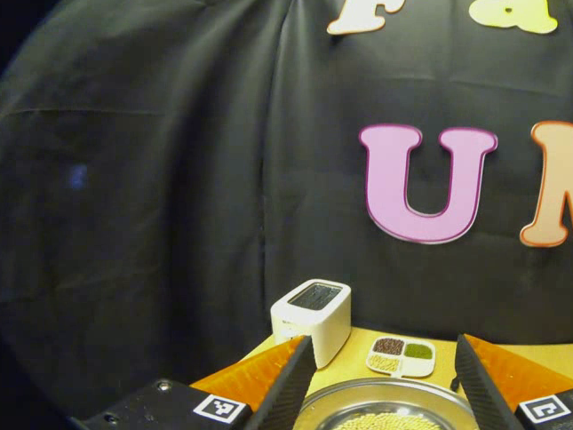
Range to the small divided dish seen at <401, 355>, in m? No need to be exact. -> 0.52 m
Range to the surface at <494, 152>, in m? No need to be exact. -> 0.44 m
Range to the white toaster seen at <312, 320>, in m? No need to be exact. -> 0.49 m
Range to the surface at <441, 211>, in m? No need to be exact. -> 0.53 m
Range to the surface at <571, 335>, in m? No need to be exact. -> 0.36 m
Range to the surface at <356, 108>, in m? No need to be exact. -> 0.61 m
